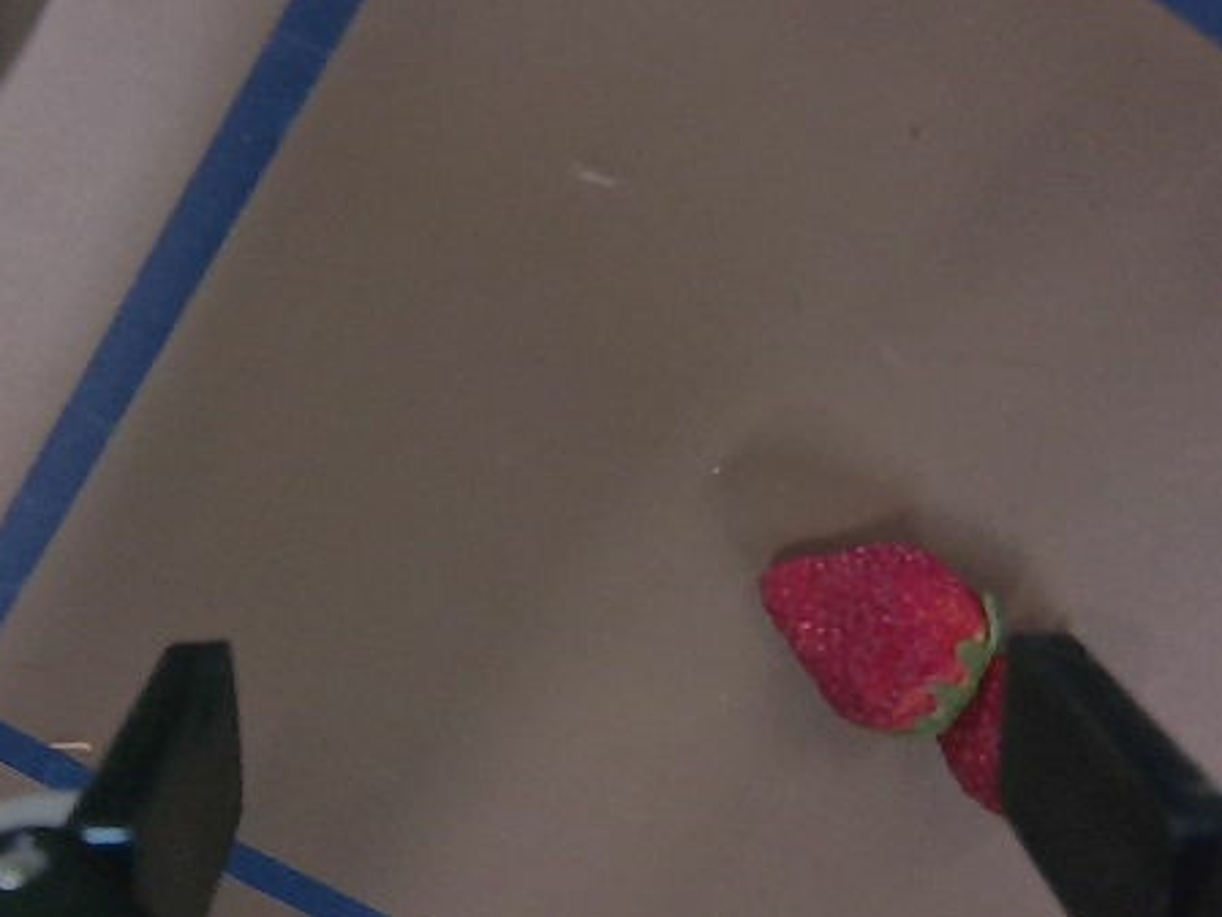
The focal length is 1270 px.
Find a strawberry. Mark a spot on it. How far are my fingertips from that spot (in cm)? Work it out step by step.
Where the fingertips would meet: at (613, 672), depth ≈ 15.9 cm
Strawberry: at (885, 627), depth ≈ 20.8 cm
Forward = object depth − fingertip depth = 20.8 − 15.9 = 4.9 cm
Right of the fingertips ≈ 4.8 cm
Down from the fingertips ≈ 0.5 cm
Distance = √(forward² + right² + down²) = √(4.9² + 4.8² + 0.5²) = 6.9 cm
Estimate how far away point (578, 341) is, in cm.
21.8
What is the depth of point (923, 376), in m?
0.216
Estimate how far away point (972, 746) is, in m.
0.220
